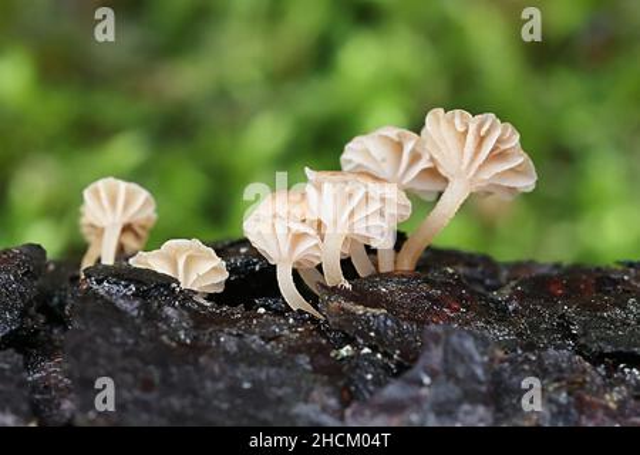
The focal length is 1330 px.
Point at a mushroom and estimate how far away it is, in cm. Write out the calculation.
Pixel: (468, 168)
Edge pixels: (398, 268), (501, 122)
Span in the image = √((501 - 398)² + (268 - 122)²) = 179 px
Real span ≈ 1.6 cm
Depth = focal length · real span / span in the image = 1330 · 1.6 / 179 = 11.9 cm
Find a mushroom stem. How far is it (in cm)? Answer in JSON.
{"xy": [433, 223], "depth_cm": 12.1}
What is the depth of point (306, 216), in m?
0.112
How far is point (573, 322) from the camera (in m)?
0.114
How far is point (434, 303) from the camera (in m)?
0.114
